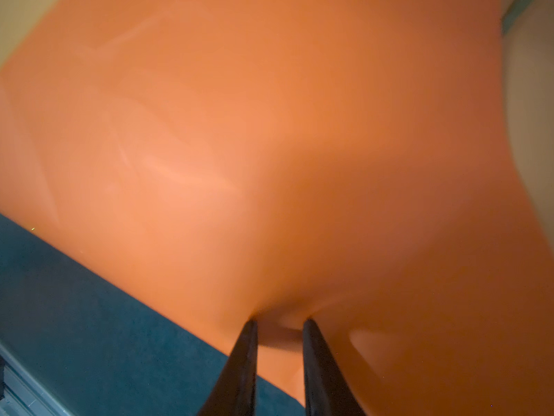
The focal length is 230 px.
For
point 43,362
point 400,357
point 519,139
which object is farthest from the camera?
point 43,362

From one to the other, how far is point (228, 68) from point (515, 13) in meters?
0.077

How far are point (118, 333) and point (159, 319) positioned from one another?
0.135 ft

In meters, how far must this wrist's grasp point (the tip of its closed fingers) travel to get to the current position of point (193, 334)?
0.054

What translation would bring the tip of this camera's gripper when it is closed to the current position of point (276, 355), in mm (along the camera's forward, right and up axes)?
(12, 2, -14)

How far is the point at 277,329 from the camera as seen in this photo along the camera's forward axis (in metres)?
0.104

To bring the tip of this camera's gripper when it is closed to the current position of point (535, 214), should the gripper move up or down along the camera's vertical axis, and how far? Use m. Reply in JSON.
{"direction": "up", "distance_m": 0.046}

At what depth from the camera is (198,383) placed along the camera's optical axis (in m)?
0.132

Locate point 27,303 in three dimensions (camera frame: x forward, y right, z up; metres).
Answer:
(0.178, -0.192, -0.068)

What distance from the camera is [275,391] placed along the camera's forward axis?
113 millimetres

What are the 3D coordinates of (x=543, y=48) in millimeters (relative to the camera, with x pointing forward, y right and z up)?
(61, 70, 39)

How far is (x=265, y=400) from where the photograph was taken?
0.116 meters

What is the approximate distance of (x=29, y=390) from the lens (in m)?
0.203

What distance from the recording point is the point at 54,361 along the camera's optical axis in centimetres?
18.1

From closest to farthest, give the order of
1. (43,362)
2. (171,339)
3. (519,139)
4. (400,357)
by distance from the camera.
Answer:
(519,139)
(400,357)
(171,339)
(43,362)

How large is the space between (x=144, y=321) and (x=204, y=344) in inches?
1.63

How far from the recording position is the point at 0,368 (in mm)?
206

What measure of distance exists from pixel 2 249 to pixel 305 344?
232mm

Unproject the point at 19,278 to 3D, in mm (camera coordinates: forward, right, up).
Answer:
(174, -194, -50)

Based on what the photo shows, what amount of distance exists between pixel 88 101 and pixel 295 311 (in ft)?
0.346

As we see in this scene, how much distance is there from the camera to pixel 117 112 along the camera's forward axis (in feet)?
0.241

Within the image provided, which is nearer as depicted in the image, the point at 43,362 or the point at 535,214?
the point at 535,214

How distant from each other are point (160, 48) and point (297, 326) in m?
0.106

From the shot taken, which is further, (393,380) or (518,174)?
(393,380)

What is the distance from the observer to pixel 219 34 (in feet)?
0.204

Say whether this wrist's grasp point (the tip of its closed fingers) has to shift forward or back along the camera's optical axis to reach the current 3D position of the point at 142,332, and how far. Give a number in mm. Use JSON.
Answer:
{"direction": "forward", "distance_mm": 43}
